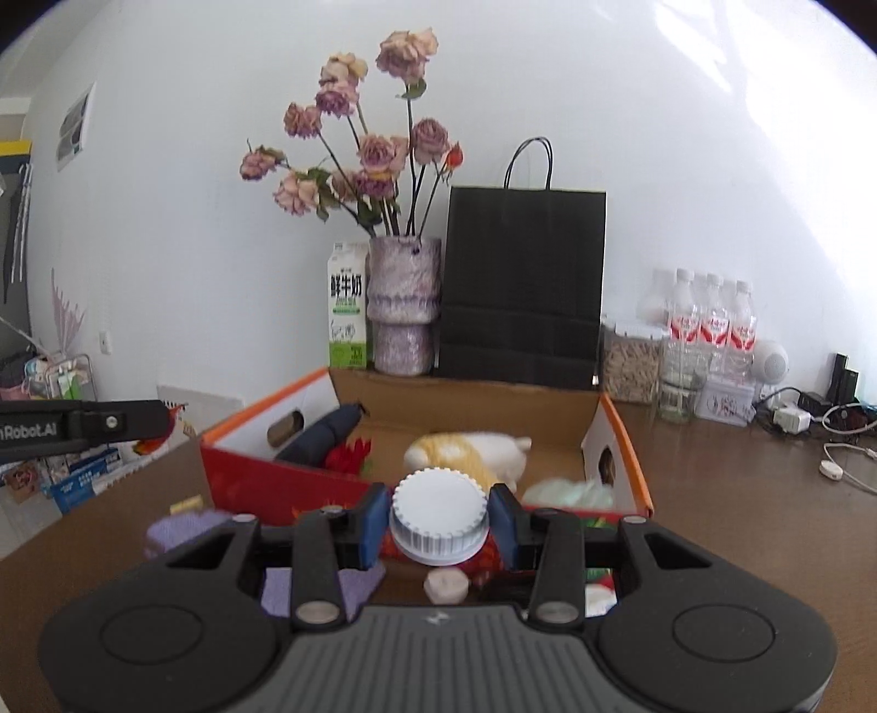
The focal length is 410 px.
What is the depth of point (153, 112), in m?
0.805
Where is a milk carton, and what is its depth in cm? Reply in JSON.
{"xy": [348, 263], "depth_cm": 69.4}
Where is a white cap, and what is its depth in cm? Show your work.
Location: (439, 508)
Opposite edges: (390, 517), (487, 517)
Apparent span = 487 - 390 = 97 px
True span ≈ 2.9 cm
Distance from the camera = focal length * true span / apparent span = 410 * 2.9 / 97 = 12.3 cm
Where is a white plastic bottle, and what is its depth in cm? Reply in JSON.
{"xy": [713, 313], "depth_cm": 57.5}
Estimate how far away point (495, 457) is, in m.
0.338
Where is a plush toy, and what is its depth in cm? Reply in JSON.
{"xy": [491, 459], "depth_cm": 33.6}
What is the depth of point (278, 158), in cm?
58.5
